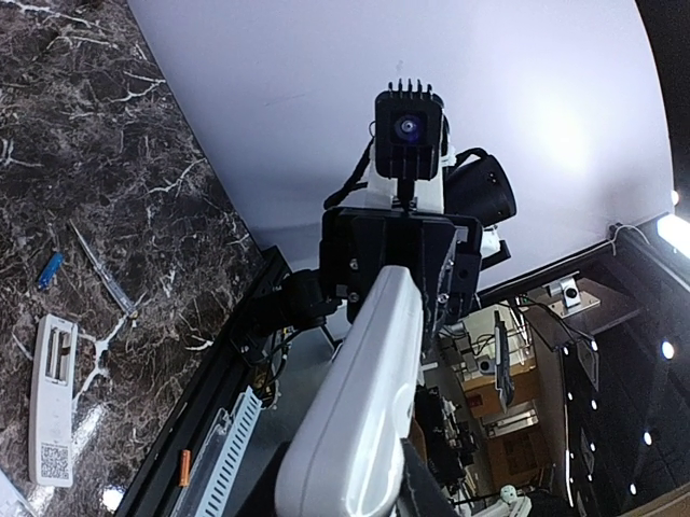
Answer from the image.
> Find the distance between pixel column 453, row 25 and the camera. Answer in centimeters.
56 cm
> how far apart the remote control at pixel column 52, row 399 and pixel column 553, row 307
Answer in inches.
35 in
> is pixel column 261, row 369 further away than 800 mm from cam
No
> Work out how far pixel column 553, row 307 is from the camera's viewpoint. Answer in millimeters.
744 mm
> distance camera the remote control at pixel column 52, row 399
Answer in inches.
9 in
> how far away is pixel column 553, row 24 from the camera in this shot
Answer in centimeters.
52 cm
